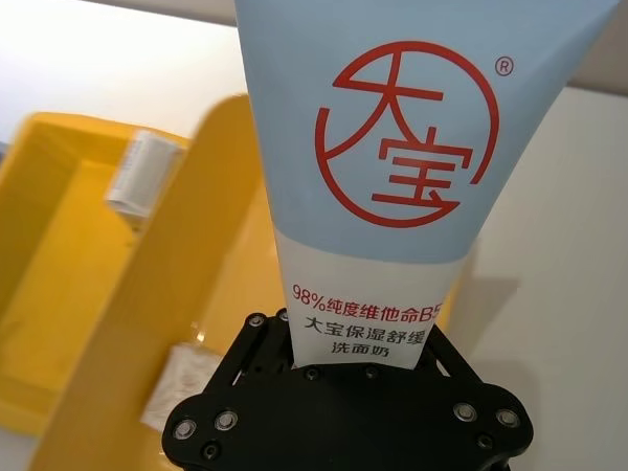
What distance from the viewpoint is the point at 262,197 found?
15.21 inches

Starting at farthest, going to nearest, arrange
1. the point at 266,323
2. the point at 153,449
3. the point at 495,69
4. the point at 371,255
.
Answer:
the point at 153,449, the point at 266,323, the point at 371,255, the point at 495,69

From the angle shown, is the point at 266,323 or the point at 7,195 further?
the point at 7,195

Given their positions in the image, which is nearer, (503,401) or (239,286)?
(503,401)

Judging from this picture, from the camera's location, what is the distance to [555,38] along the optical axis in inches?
2.74

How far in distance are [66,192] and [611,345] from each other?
520 mm

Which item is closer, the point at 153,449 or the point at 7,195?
the point at 153,449

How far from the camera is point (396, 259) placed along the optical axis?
3.79 inches

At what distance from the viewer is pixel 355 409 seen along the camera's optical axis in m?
0.11

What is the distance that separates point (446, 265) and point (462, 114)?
3.9 centimetres

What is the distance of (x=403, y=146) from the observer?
0.08m

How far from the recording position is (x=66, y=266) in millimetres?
395

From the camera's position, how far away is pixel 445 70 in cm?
7.1

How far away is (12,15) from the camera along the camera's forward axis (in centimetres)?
51.6

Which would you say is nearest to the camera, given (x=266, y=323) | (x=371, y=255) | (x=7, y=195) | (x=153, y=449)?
(x=371, y=255)

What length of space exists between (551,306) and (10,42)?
66.2 centimetres

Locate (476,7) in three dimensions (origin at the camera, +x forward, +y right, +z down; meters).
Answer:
(0.066, 0.027, -0.037)

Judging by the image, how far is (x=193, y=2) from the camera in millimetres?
467

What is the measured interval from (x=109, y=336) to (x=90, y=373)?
2.4cm

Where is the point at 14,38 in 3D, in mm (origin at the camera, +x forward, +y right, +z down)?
(503, -368, -242)

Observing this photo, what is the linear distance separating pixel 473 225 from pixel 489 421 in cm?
5.3

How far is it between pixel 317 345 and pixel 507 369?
26.9cm

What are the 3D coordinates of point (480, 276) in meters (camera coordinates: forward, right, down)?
(0.352, 0.144, 0.036)
